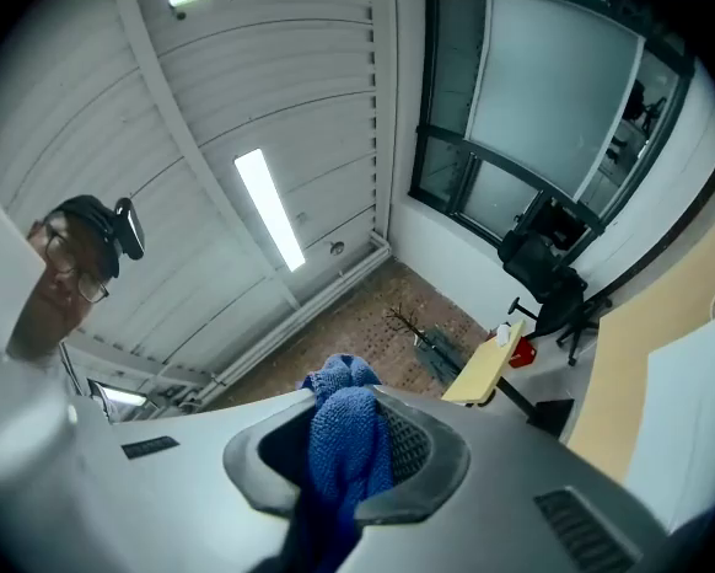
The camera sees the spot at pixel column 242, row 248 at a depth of 174 centimeters.
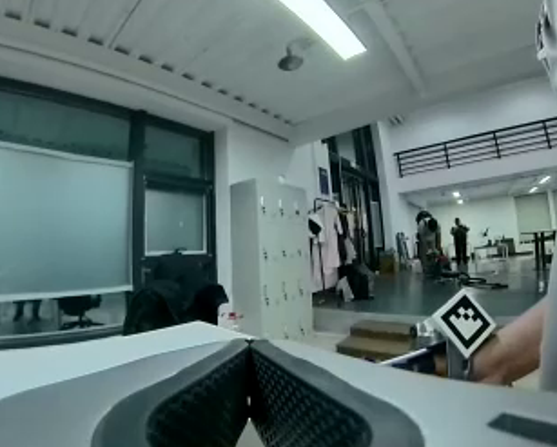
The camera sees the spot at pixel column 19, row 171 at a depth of 169 centimeters.
